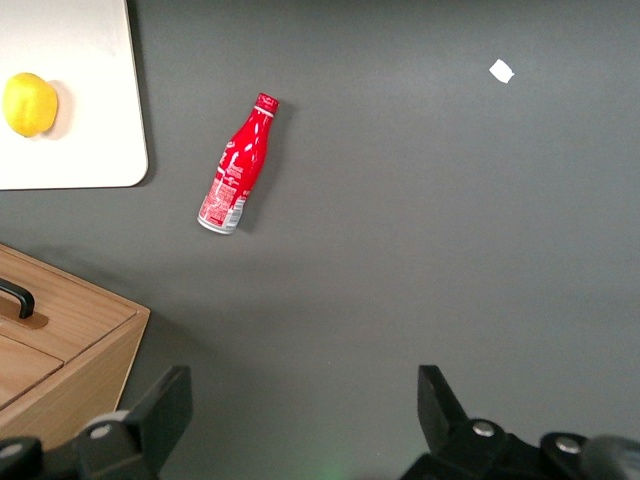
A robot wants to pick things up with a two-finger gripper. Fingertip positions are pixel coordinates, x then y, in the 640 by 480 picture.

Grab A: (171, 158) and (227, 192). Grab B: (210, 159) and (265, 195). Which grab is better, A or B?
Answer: B

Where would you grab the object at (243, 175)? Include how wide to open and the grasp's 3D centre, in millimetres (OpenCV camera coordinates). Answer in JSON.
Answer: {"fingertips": [[220, 153], [267, 176]], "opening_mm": 69, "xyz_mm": [-106, -100, 509]}

